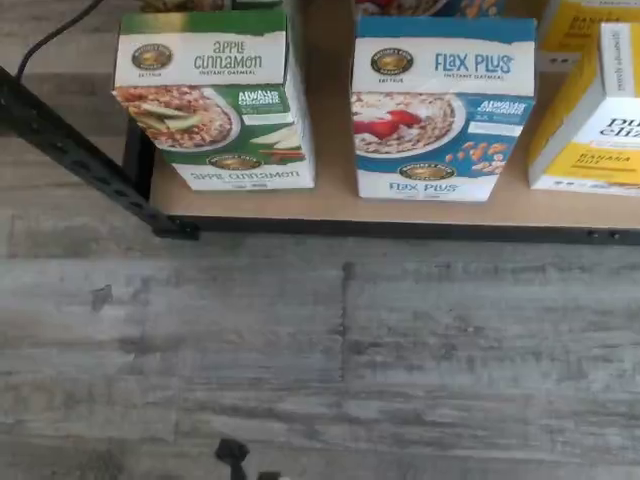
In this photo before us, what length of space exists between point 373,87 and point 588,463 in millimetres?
440

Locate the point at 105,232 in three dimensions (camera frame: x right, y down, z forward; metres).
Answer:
(-0.260, -0.022, 0.707)

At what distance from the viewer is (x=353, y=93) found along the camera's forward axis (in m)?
0.413

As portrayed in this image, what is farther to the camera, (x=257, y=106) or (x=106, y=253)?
(x=106, y=253)

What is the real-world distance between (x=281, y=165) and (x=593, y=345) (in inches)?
14.61

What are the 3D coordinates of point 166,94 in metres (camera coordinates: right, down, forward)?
(-0.115, -0.111, 0.430)

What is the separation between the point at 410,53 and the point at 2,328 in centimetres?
56.0

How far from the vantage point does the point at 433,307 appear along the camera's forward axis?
651 mm

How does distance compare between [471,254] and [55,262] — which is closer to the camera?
[471,254]

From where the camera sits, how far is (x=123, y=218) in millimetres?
709

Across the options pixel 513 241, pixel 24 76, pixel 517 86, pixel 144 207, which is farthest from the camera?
pixel 24 76

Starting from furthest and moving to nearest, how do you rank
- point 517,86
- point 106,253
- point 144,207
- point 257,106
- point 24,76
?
point 24,76 → point 106,253 → point 144,207 → point 257,106 → point 517,86

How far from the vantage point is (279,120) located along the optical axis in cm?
46.1

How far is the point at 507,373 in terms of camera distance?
2.066 ft

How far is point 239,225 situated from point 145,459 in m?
0.270

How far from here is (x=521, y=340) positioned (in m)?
0.635

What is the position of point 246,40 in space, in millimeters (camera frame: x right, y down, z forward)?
(-58, -150, 431)

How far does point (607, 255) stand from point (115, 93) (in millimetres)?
511

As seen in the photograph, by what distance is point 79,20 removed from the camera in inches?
27.41

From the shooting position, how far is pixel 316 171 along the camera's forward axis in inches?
24.27

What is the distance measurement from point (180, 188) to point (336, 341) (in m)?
0.231

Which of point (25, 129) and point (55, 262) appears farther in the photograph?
point (55, 262)

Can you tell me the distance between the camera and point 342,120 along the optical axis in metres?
0.627
